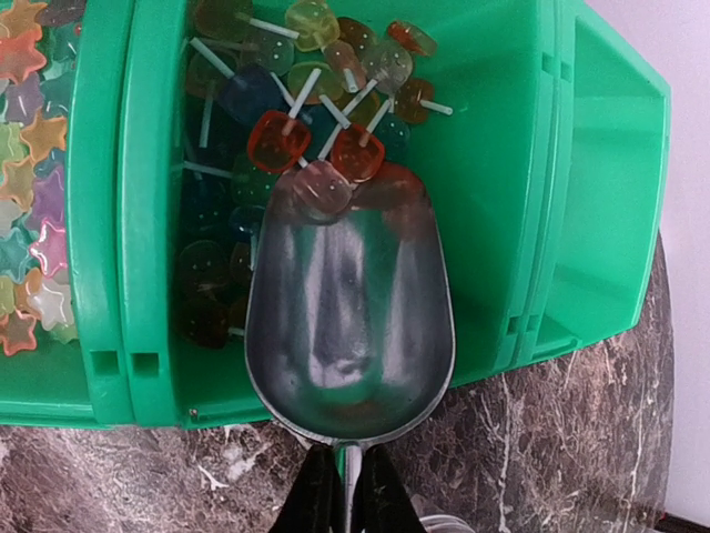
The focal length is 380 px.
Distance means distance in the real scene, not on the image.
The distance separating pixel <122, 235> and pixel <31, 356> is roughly four inches.
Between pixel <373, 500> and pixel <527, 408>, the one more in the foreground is pixel <373, 500>.
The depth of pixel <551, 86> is four inches.
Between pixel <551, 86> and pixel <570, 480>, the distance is thirteen inches.
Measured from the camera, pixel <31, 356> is four inches away.
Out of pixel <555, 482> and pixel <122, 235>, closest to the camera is pixel <122, 235>.
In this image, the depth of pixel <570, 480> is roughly eleven inches.
